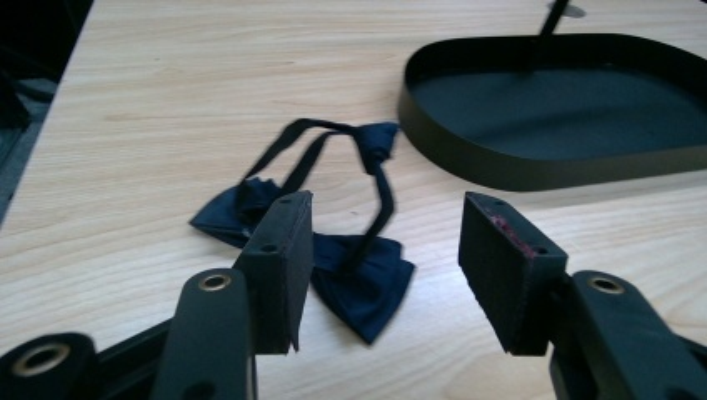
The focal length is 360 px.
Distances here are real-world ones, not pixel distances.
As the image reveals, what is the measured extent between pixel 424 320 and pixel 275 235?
4.68 inches

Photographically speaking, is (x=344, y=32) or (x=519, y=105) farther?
(x=344, y=32)

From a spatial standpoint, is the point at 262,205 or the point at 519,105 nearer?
the point at 262,205

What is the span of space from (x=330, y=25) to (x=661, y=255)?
33.7 cm

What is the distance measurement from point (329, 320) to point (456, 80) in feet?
0.79

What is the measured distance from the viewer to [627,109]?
1.025 feet

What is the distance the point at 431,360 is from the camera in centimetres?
16.2

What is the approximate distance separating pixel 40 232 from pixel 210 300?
186 millimetres

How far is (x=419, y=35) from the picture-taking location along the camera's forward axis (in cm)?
37.8

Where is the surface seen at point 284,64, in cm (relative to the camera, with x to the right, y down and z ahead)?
(-5.9, -11.9, 31.7)

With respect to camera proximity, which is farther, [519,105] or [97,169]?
[519,105]

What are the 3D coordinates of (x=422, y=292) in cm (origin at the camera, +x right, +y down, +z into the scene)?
(3.6, 4.7, 18.4)

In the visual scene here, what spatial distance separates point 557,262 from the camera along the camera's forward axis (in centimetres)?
7.1

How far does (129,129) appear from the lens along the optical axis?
0.24 metres

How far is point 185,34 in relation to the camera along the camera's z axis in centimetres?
33.6

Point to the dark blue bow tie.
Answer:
(350, 279)

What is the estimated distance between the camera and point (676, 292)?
0.20 meters

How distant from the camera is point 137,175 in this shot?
0.718ft
